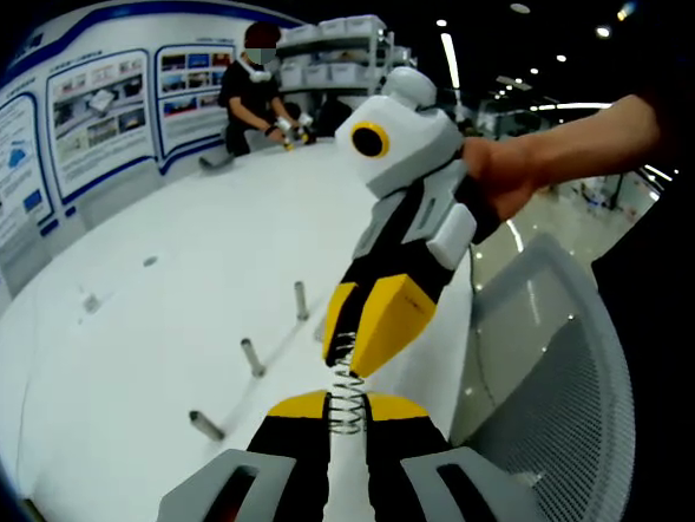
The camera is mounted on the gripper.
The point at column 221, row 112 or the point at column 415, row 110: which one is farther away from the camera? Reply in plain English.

The point at column 221, row 112 is deeper.

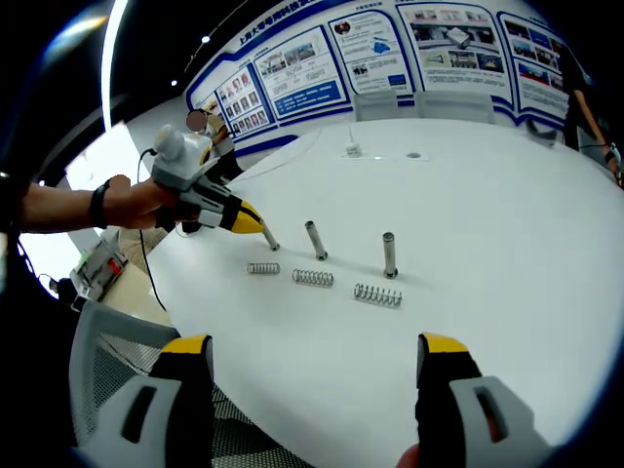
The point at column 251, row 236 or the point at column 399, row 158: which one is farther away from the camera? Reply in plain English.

The point at column 399, row 158 is deeper.

